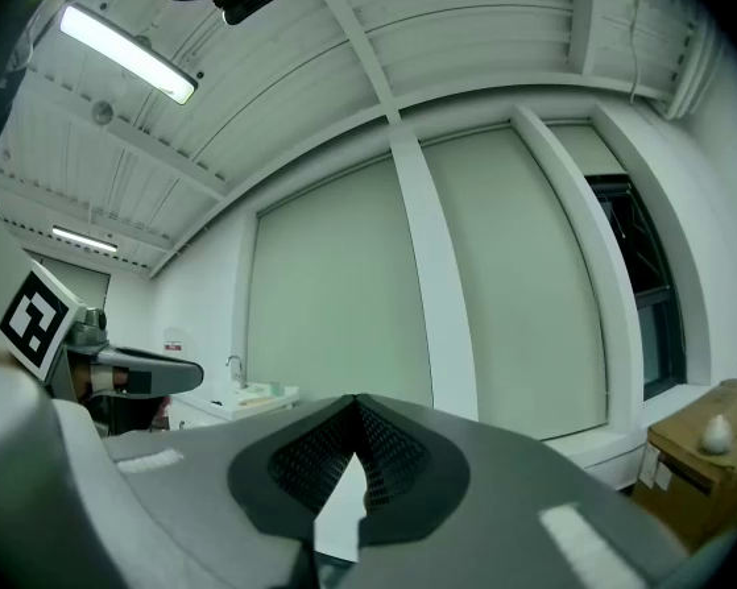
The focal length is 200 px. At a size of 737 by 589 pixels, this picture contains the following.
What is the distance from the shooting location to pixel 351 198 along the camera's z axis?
4.858ft

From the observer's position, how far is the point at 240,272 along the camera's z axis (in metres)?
1.651

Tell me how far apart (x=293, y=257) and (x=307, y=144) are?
961 millimetres

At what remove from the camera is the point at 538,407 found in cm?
75.5

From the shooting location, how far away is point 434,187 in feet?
3.561

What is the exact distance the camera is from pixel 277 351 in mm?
1419

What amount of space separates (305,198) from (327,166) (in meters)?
0.351

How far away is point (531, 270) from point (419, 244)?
0.639m

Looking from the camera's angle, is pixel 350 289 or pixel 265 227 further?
pixel 265 227

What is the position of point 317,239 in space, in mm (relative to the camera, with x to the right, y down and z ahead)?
(-400, -436, 1509)

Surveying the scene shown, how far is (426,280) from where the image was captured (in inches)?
39.22

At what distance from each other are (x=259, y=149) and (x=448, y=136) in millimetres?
1652

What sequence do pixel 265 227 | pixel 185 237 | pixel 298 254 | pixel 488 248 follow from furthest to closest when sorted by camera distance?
pixel 185 237, pixel 265 227, pixel 298 254, pixel 488 248

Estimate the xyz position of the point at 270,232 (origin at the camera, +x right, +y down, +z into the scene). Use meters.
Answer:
(-0.931, -0.602, 1.764)

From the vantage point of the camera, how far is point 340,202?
151.1 centimetres

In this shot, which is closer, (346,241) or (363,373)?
(363,373)

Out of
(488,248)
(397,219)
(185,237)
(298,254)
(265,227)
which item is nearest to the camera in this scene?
(488,248)

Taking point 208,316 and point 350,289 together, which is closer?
point 350,289

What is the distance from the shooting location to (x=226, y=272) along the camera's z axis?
1680mm

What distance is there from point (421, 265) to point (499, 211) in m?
0.621

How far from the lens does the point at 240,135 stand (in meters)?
1.319

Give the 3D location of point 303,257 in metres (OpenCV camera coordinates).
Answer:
(-0.507, -0.293, 1.518)

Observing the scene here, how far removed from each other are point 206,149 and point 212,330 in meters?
1.741
